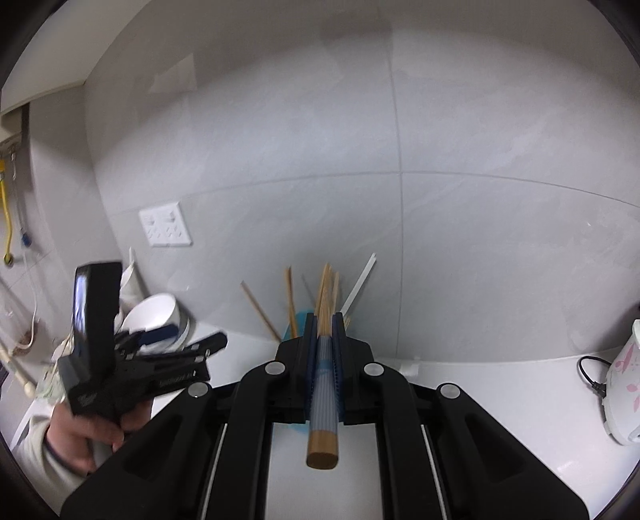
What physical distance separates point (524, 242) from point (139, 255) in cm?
81.5

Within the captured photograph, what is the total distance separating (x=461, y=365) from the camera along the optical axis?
14.90 inches

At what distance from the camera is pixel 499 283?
0.283m

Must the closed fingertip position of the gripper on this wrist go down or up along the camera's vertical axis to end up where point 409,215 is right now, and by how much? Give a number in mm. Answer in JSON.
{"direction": "up", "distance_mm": 92}

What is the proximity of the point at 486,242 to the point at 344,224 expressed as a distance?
0.187 metres

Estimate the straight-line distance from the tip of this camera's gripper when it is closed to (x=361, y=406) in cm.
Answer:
6.3

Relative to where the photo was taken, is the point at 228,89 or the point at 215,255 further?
the point at 215,255

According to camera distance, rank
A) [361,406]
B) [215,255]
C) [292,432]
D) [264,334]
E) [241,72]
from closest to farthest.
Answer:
[361,406], [241,72], [292,432], [215,255], [264,334]

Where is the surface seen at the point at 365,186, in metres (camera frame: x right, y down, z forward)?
(0.047, -0.088, 0.281)

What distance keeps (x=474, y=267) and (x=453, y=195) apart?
104mm

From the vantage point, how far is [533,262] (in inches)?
9.79

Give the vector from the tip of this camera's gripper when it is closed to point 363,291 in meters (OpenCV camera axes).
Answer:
(0.055, 0.008, 0.232)

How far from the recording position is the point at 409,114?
22.1 cm

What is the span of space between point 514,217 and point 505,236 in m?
0.027

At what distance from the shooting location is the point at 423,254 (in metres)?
0.302

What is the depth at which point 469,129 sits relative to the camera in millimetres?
206

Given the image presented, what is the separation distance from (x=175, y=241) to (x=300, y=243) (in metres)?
0.282

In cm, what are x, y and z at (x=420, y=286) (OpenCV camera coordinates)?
(13.2, 3.5, 32.7)

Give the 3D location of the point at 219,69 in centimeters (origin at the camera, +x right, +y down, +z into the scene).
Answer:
(-14.8, -26.7, 24.1)

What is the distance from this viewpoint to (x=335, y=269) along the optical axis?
35.7cm

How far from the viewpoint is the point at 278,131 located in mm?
274

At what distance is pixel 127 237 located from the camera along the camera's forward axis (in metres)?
0.513

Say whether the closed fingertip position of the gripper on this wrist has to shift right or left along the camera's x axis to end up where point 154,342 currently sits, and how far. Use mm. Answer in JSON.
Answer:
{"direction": "left", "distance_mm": 190}

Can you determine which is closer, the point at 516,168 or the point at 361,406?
the point at 361,406

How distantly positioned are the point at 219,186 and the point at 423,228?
29.7 cm

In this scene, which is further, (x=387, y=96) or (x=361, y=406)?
(x=387, y=96)

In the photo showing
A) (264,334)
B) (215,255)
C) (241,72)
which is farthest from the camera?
(264,334)
